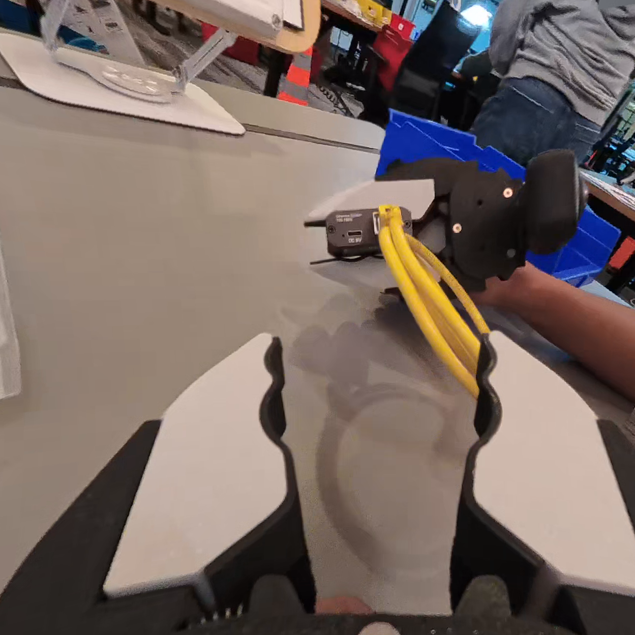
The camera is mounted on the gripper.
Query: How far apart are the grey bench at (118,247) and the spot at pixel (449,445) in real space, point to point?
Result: 26.2 centimeters.
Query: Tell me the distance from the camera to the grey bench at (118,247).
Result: 31.6 centimeters.
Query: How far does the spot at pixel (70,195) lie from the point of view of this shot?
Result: 34.8 centimeters.
